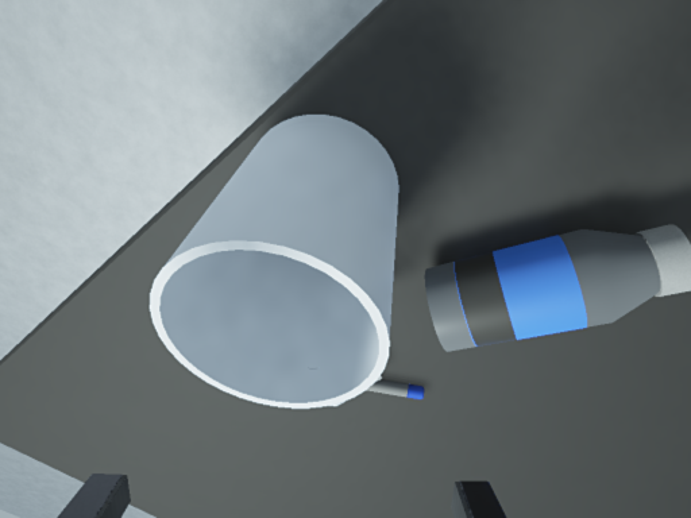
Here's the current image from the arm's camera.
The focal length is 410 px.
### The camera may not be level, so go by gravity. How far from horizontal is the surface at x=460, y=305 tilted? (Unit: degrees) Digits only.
42

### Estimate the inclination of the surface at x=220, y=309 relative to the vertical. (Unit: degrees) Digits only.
0

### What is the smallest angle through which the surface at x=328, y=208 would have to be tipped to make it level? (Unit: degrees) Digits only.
90

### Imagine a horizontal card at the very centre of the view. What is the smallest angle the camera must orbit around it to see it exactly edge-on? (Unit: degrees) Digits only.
51

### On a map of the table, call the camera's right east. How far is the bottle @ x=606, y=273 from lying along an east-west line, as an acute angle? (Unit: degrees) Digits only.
25

